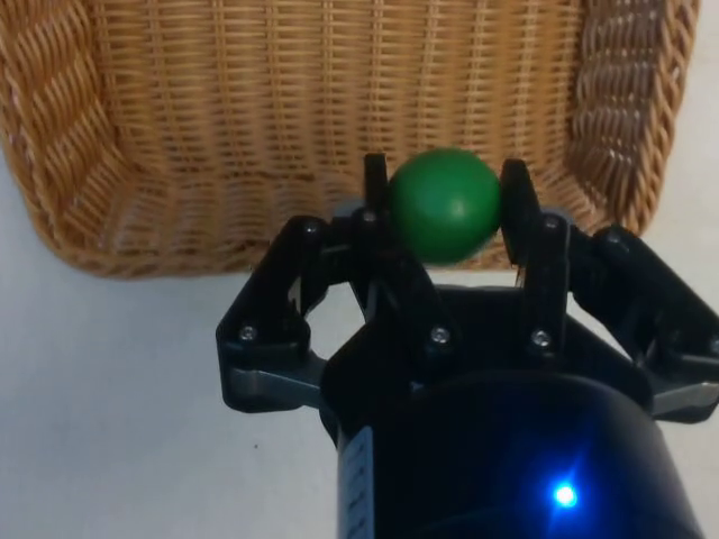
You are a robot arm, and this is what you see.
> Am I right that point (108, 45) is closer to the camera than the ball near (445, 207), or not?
no
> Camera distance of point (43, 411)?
43.6 centimeters.
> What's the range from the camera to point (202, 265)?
Point (202, 265) sits about 33.4 centimeters away.
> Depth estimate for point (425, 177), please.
It's roughly 20.3 centimeters from the lens.
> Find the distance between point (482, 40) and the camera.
Roughly 34.8 centimeters from the viewpoint.
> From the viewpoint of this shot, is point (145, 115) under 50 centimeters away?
yes
